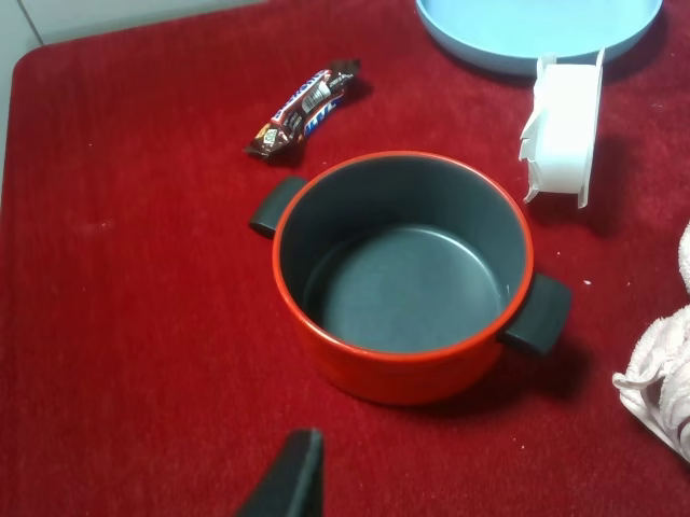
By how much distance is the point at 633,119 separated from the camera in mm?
508

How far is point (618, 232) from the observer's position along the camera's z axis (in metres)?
0.448

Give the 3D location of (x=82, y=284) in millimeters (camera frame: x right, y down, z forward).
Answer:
(-178, 14, 434)

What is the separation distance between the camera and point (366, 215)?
427 millimetres

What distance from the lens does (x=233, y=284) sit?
16.93 inches

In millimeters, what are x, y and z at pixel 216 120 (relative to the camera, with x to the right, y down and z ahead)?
(-108, -113, 518)

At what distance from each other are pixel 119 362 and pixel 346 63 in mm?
283

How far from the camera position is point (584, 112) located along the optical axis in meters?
0.398

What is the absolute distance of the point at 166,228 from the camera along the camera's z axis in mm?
458

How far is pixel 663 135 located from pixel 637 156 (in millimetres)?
32

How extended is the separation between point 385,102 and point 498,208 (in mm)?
182

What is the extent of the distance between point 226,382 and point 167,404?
0.036m

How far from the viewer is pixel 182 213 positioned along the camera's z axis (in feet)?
1.529

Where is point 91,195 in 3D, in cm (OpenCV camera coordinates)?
(-19.0, -4.9, 47.7)

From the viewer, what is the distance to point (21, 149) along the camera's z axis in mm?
505

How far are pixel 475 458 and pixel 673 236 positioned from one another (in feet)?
0.697

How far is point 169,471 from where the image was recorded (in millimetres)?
362

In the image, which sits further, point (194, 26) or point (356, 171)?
point (194, 26)

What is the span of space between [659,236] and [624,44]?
0.174m

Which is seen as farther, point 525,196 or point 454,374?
point 525,196

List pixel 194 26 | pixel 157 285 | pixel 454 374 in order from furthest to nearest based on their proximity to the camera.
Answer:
1. pixel 194 26
2. pixel 157 285
3. pixel 454 374

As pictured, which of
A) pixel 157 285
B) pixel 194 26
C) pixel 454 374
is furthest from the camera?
pixel 194 26

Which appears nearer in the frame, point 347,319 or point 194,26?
point 347,319
